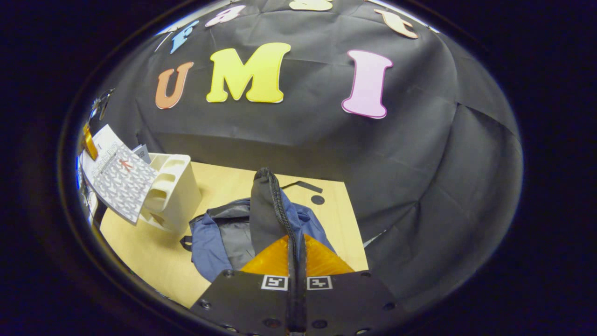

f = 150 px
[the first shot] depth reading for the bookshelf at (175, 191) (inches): 13.9
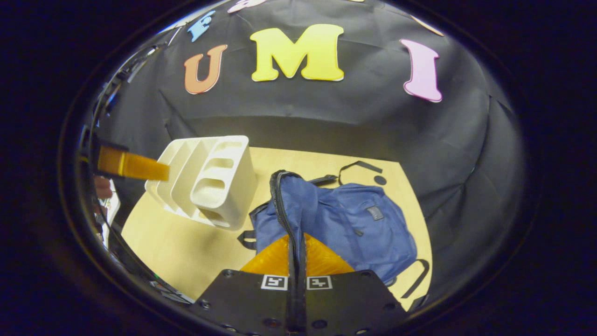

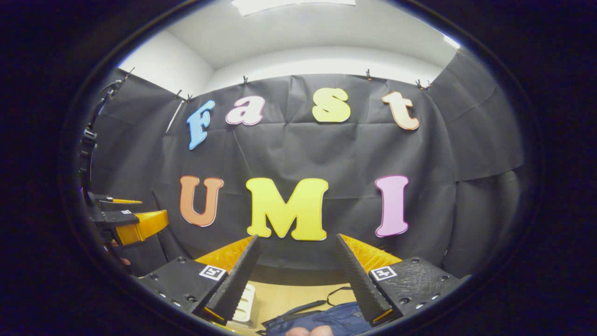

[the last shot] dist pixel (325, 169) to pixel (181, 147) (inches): 35.6
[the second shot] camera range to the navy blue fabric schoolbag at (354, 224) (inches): 13.9
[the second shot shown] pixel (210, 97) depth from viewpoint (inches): 22.2
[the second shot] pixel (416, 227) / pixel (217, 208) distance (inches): 23.6
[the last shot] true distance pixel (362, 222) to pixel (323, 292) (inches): 18.0
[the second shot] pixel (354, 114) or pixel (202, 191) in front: pixel (202, 191)
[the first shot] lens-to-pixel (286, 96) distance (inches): 19.5
